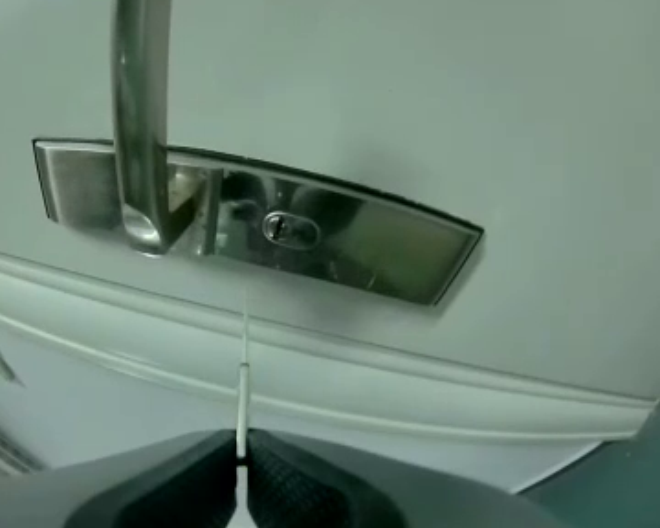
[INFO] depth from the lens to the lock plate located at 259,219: 6.3 in
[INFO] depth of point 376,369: 10.1 in
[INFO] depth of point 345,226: 6.6 in
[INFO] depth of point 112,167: 5.1 in
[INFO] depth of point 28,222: 5.7 in
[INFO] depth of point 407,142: 6.0 in
